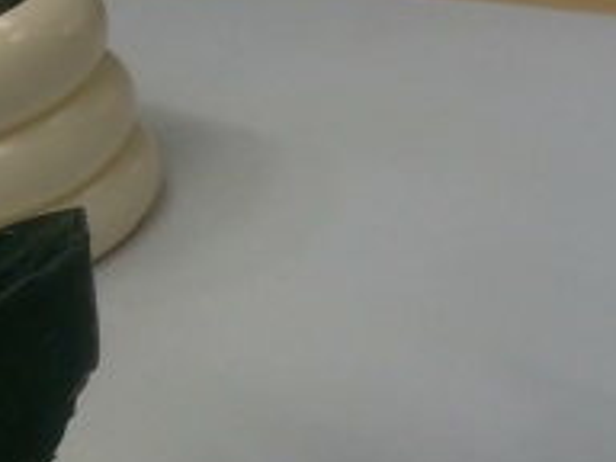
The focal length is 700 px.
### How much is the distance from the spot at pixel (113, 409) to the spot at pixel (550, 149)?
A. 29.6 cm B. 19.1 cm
B.

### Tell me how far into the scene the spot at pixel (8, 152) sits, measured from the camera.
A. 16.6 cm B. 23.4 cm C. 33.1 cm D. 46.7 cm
B.

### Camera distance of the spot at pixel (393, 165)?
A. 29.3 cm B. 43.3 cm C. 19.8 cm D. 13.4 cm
A.

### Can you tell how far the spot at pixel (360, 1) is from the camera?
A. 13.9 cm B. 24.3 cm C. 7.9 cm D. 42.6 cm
D.

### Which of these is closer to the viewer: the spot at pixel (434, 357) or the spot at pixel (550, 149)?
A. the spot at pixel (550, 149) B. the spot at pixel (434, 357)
B.

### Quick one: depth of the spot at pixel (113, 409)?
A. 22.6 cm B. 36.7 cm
A.

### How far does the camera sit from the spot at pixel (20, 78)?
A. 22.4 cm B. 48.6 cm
A.

